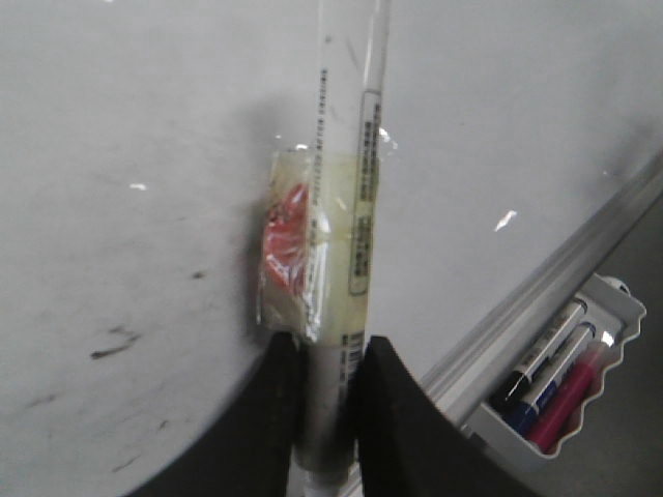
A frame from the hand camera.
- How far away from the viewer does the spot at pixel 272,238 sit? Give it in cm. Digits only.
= 11.9
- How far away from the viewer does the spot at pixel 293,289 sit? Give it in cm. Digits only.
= 11.1
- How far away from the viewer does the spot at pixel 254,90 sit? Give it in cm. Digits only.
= 13.2
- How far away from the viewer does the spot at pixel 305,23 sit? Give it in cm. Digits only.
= 14.6
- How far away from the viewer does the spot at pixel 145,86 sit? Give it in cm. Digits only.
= 11.1
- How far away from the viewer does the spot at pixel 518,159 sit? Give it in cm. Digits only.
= 22.4
